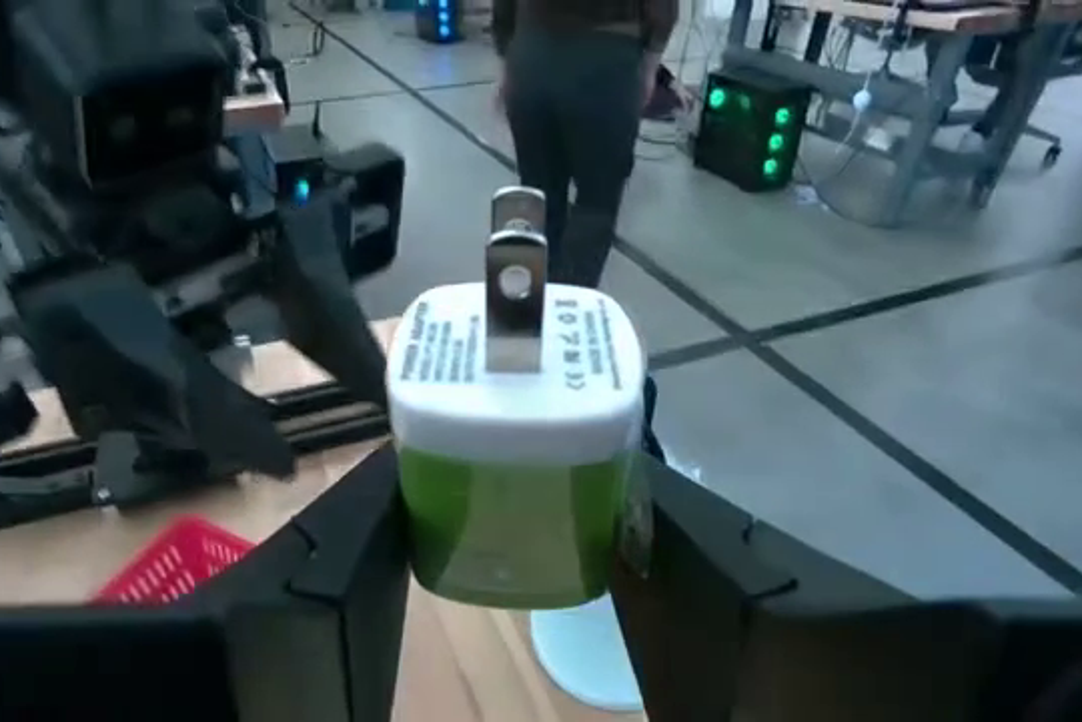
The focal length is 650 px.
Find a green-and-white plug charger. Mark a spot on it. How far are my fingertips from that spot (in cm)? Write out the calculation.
Where the fingertips would meet: at (511, 467), depth ~ 10.9 cm
Green-and-white plug charger: at (515, 452), depth ~ 7.3 cm
Ahead = object depth - fingertip depth = 7.3 - 10.9 = -3.6 cm
Right of the fingertips ~ -0.3 cm
Down from the fingertips ~ -0.8 cm
Distance = sqrt(ahead**2 + right**2 + down**2) = sqrt((-3.6)**2 + (-0.3)**2 + (-0.8)**2) = 3.7 cm
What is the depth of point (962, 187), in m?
3.090
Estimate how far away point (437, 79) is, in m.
5.014
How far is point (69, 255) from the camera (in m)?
0.188
